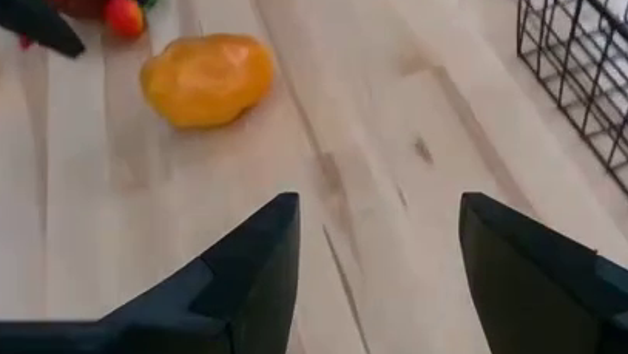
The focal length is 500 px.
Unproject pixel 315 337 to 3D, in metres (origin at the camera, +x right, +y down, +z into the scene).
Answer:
(0.001, 0.091, 0.295)

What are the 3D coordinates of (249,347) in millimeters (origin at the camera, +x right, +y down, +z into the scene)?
(-8, 22, 68)

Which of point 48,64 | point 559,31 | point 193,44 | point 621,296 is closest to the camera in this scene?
point 621,296

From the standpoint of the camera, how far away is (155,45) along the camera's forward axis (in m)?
0.428

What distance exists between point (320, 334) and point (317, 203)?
0.084 metres

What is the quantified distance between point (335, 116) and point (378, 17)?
111mm

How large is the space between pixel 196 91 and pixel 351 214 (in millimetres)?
131

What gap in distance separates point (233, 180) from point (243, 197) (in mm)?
16

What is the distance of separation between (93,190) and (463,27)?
315mm

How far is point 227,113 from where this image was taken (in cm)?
35.2

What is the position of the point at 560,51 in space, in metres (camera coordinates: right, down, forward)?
(0.200, -0.101, 0.385)

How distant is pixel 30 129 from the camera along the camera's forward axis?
1.289 ft

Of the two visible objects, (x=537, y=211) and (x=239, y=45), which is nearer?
(x=537, y=211)

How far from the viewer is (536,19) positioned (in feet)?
1.330

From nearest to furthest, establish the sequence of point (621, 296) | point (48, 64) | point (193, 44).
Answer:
point (621, 296) < point (193, 44) < point (48, 64)

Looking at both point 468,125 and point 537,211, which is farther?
point 468,125

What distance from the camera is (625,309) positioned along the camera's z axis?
6.0cm

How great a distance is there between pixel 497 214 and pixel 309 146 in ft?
0.893

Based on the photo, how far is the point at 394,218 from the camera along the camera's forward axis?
32.7cm

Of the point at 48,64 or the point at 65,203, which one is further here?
the point at 48,64

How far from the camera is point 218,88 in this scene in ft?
1.110

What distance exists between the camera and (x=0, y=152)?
38.4 centimetres

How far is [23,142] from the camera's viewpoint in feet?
1.267
